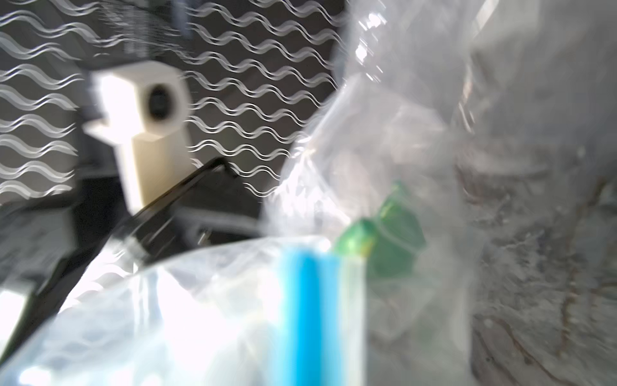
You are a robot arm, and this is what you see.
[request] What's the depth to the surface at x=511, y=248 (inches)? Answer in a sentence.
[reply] The surface at x=511, y=248 is at a depth of 4.9 in.
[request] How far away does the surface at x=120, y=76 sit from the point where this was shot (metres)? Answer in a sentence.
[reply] Relative to the camera, the surface at x=120, y=76 sits at a depth of 0.105 m.
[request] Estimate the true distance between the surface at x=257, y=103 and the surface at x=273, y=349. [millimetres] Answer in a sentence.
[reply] The distance of the surface at x=257, y=103 from the surface at x=273, y=349 is about 474 mm.
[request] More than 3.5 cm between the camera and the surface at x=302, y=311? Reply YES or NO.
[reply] YES.
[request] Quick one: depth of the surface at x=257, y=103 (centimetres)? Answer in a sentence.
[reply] The distance from the camera to the surface at x=257, y=103 is 47.7 cm.
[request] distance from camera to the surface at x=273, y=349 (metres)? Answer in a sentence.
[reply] The surface at x=273, y=349 lies at roughly 0.068 m from the camera.
